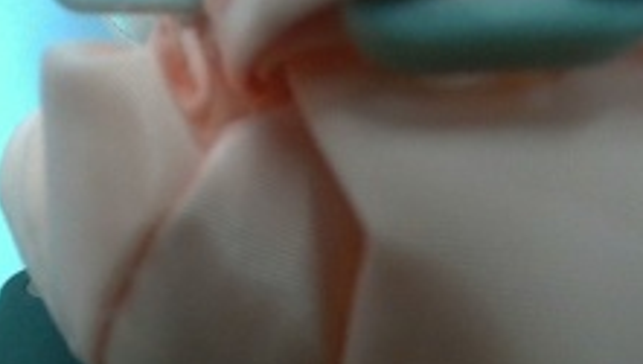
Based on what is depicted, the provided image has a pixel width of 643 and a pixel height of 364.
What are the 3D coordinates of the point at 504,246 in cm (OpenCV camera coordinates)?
(1.5, 0.5, 5.2)

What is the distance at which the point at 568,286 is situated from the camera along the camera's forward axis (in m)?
0.051

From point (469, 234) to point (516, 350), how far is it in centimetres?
1.0

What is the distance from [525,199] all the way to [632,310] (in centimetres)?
1.2

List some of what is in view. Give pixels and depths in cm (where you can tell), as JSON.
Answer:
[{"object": "grey clip", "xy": [501, 24]}, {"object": "bunched pink glove", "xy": [568, 283], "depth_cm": 5.1}]

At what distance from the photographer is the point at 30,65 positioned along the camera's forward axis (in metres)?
0.169

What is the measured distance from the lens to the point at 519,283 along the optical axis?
5.1cm

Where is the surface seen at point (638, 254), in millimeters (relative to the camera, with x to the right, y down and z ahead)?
(26, 6, 51)

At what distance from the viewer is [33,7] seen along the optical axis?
17.5 centimetres

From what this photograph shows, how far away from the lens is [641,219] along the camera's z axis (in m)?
0.051

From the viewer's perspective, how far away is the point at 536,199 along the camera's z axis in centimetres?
5.2

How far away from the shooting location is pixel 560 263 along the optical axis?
0.169ft

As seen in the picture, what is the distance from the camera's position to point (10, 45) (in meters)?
0.170
